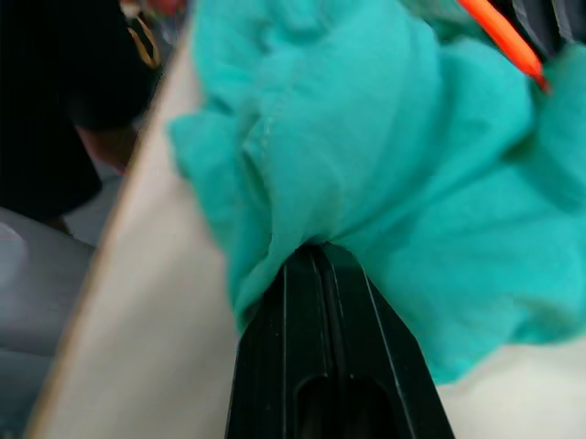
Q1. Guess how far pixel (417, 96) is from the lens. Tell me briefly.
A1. Its depth is about 8.8 cm.

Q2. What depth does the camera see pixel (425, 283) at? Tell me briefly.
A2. About 8.8 cm from the camera.

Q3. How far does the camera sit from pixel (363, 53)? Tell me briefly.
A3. Depth: 8.6 cm.

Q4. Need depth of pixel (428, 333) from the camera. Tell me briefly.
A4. Close to 8.6 cm.

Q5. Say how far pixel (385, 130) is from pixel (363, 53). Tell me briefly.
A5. 1.9 cm

